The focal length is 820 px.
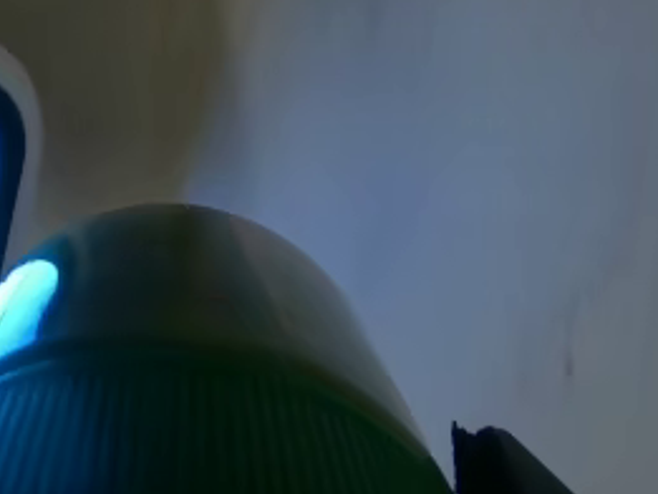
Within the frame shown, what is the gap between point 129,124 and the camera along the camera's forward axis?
0.194 meters

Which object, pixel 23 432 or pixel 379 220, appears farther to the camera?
pixel 379 220

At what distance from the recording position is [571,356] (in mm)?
175

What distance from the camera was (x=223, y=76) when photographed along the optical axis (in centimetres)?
18.7

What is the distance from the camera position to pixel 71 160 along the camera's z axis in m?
0.196

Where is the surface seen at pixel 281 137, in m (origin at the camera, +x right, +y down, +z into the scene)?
(-0.011, -0.024, 0.182)

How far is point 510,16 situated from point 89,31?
9.7 centimetres

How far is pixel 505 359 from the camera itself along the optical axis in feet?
0.584

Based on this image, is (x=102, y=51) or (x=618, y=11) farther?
(x=102, y=51)

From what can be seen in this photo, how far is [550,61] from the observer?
6.69 inches

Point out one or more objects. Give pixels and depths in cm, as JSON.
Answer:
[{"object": "off-white wall", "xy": [654, 34], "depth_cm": 16.6}]

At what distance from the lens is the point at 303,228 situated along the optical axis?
185 millimetres

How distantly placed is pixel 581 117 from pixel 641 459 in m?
0.066

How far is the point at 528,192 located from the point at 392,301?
35 mm

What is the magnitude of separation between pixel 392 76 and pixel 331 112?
0.57 inches

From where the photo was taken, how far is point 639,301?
17.2 centimetres

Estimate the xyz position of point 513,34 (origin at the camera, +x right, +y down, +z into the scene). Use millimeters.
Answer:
(35, -42, 171)
